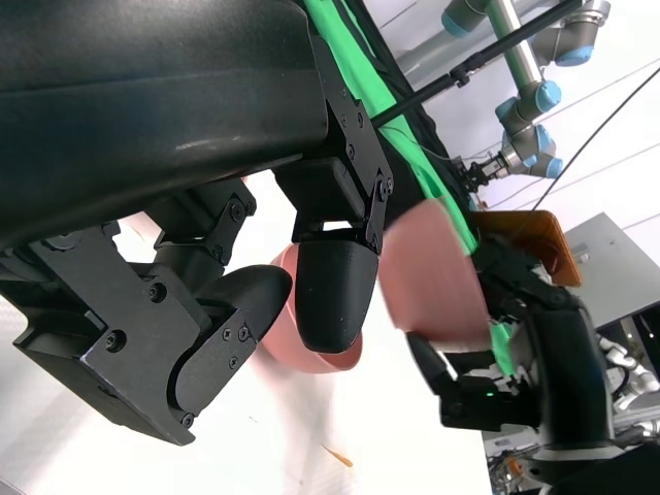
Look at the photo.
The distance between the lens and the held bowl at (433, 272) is 26.4 cm.
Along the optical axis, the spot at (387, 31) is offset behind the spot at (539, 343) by 184.8 cm.
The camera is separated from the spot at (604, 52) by 145.7 cm.
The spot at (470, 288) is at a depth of 25.2 cm.
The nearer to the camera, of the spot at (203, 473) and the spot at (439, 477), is the spot at (203, 473).
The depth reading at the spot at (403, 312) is 28.1 cm.
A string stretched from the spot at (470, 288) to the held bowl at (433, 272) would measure 2.5 cm.
